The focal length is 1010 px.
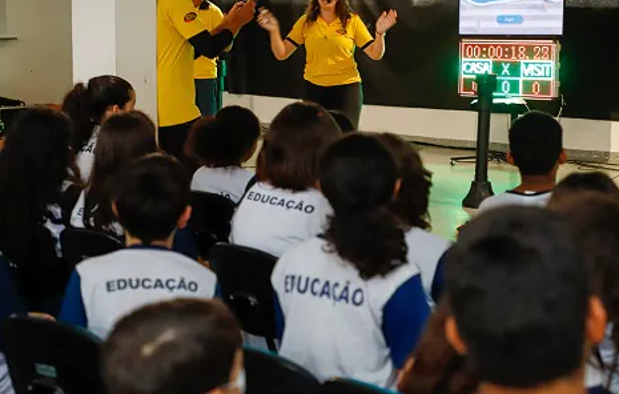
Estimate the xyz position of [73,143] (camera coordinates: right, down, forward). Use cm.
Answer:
(-94, -22, 406)

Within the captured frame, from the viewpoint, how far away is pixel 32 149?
3.24 metres

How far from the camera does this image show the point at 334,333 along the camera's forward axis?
88.2 inches

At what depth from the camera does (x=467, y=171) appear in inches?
328

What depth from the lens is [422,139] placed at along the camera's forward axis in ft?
31.8

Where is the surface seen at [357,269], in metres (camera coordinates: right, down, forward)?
(0.11, 0.16, 2.24)

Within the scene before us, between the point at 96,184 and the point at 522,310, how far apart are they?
2.40 meters

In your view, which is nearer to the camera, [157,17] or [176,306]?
[176,306]

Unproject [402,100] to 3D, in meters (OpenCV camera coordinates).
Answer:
(0.89, -0.93, 9.67)

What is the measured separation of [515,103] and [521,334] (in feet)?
22.8

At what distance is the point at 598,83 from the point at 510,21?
93 centimetres

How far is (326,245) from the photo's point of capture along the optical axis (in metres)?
2.31

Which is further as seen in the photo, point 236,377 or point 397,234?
point 397,234

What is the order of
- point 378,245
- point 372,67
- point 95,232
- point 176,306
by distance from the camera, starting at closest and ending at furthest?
point 176,306, point 378,245, point 95,232, point 372,67

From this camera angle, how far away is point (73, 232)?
299 centimetres

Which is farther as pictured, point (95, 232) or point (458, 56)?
point (458, 56)

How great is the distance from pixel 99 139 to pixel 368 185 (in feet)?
4.69

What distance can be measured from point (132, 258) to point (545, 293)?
1.39 metres

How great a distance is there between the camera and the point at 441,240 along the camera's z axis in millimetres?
2613

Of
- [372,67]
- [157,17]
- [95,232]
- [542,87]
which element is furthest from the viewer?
[372,67]

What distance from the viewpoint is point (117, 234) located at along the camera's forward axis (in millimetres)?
3239

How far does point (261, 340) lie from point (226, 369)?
141 centimetres

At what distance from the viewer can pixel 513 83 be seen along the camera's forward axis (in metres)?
7.96
